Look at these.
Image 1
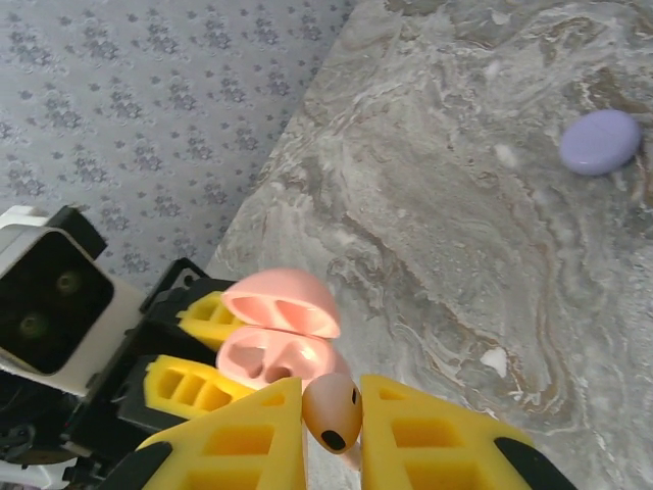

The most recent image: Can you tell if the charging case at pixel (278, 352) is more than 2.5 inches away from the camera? Yes
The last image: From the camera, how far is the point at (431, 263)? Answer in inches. Estimated at 14.5 inches.
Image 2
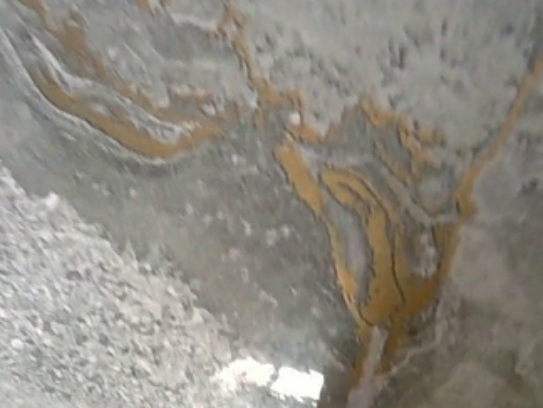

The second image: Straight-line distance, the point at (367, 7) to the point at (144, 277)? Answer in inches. They're about 2.2 inches apart.
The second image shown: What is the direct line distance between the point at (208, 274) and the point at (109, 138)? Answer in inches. Approximately 1.0 inches.
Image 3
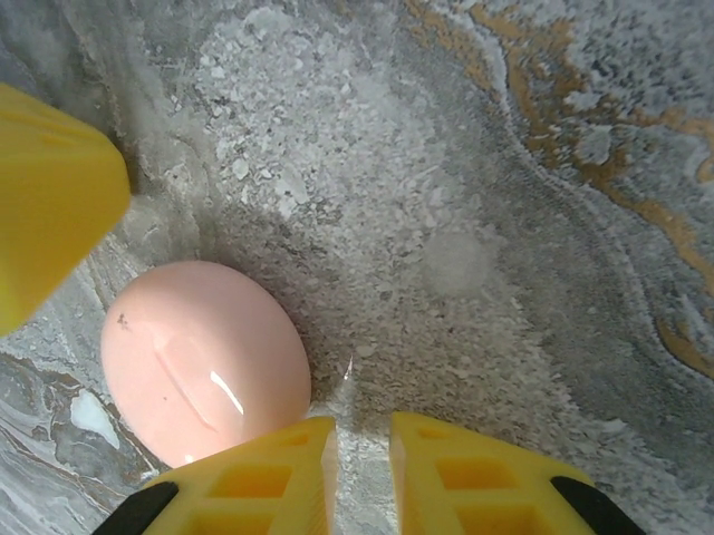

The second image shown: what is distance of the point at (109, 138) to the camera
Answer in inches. It's about 4.0 inches away.
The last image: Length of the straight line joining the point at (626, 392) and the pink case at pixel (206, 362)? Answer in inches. Just about 2.9 inches.
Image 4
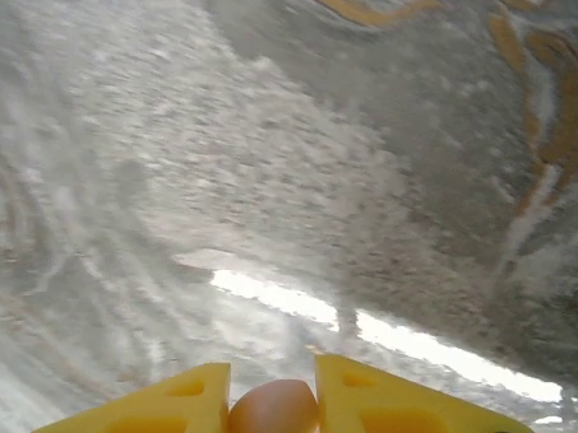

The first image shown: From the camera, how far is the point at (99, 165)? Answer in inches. Maybe 24.5 inches.
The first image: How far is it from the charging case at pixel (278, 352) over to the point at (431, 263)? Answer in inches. 10.3 inches
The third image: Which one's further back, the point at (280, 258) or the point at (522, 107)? The point at (280, 258) is farther.
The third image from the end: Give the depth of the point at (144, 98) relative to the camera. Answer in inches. Looks like 3.8 inches.
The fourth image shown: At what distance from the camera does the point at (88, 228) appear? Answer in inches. Roughly 5.7 inches.
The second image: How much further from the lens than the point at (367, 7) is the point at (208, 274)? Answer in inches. It's 0.8 inches farther away.
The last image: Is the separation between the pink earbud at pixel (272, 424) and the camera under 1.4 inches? No
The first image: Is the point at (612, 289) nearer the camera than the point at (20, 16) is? Yes
